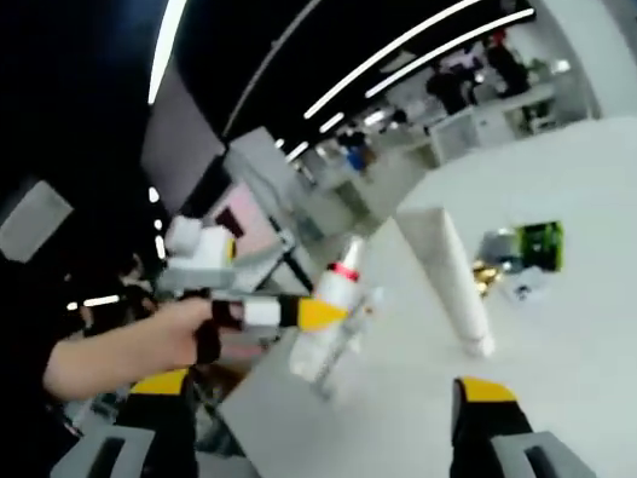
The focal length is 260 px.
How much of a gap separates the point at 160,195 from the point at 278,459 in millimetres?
1029

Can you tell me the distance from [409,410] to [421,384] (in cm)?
3.7

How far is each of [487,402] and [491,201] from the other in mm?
575

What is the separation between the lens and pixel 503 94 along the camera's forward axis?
7.241 feet

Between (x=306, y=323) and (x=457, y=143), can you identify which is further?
(x=457, y=143)

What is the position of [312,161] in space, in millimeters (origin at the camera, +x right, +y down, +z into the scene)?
(-129, -1609, 5168)

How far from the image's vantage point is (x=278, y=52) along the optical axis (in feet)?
9.027

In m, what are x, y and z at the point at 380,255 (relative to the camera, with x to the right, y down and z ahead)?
(0.158, 0.043, 0.647)

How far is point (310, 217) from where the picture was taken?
434.1 centimetres

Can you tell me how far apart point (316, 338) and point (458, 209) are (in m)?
0.520

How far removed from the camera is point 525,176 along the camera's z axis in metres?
0.484

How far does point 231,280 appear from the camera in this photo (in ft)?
0.825

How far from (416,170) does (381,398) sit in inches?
102.80

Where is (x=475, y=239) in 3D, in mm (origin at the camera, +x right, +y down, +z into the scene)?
(301, -5, 429)

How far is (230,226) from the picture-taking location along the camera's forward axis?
2.815 ft

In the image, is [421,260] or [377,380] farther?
[377,380]

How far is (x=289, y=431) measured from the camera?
29.2 centimetres

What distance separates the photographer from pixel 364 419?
0.250 meters

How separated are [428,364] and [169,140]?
86.2cm

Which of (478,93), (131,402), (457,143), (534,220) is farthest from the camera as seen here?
(478,93)

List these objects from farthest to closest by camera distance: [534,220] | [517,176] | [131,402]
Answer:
[517,176] > [534,220] > [131,402]

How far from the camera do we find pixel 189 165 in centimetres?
66.4

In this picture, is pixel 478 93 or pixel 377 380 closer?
pixel 377 380
